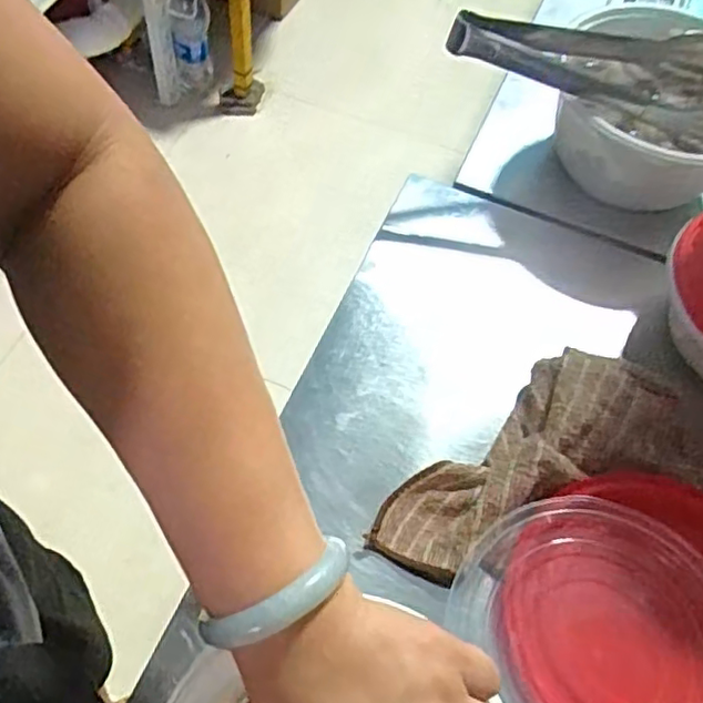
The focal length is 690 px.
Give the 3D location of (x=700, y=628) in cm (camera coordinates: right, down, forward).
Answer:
(19.8, 15.8, 38.9)

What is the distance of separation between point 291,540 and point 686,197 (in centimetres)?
45.6

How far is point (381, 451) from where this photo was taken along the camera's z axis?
0.450 metres

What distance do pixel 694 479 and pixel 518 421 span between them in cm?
11.2

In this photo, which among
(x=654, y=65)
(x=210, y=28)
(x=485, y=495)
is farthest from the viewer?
(x=210, y=28)

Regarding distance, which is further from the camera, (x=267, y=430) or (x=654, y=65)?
(x=654, y=65)

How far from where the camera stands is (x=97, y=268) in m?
0.250

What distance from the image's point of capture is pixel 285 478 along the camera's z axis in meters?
0.276

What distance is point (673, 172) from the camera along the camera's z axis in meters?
0.526

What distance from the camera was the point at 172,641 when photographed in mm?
456

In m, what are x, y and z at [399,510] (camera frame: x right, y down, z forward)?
(0.030, 0.098, 0.423)

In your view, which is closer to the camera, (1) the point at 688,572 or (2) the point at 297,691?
(2) the point at 297,691

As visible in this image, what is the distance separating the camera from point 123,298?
249 millimetres

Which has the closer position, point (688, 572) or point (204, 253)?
point (204, 253)

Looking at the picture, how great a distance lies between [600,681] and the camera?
37.3 centimetres

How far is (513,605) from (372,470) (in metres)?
0.118

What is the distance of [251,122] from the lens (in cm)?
192.2

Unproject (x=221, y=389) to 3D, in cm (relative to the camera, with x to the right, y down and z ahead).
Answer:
(-5.0, 1.5, 26.4)

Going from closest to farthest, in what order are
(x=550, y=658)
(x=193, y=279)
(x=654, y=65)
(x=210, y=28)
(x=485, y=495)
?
(x=193, y=279), (x=550, y=658), (x=485, y=495), (x=654, y=65), (x=210, y=28)

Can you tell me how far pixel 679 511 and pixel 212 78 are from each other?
1.743 metres

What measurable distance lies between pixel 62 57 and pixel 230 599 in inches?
8.16

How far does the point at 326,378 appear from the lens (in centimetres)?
47.6
